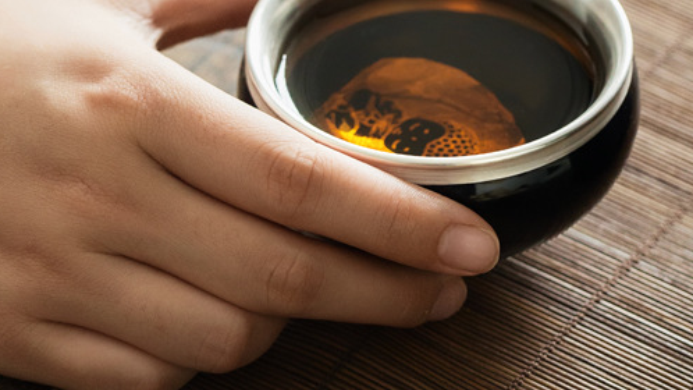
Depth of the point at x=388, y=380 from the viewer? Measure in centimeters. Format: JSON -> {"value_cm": 42.7}
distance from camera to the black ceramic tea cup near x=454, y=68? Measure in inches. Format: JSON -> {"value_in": 17.1}
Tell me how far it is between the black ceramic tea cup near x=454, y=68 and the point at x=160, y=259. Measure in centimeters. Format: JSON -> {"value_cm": 7.2}
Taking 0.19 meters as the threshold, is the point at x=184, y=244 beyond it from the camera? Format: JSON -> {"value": true}
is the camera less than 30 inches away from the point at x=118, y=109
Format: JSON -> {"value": true}
